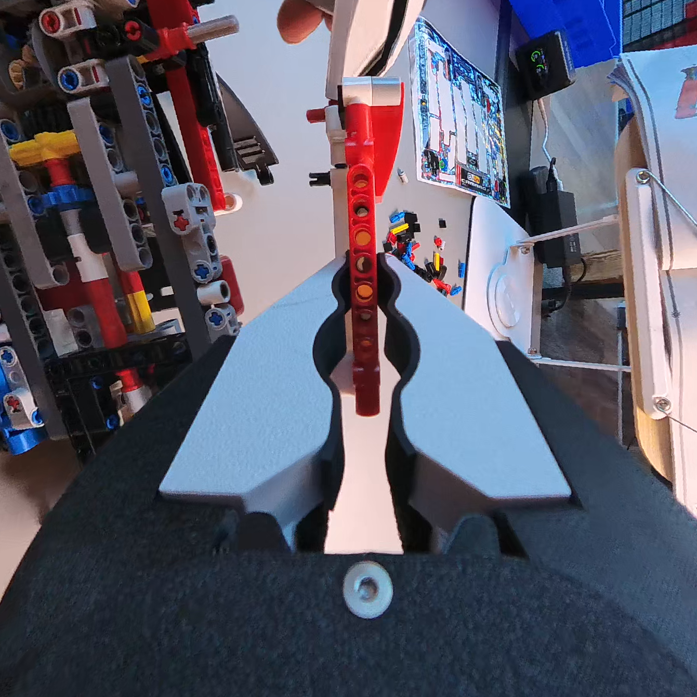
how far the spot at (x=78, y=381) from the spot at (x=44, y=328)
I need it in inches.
0.9 in.
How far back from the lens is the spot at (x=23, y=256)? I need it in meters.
0.145 m.
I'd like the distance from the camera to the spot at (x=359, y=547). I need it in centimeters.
33.0 cm.
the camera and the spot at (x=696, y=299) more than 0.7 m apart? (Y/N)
N.
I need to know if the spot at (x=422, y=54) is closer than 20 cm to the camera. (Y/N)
N.
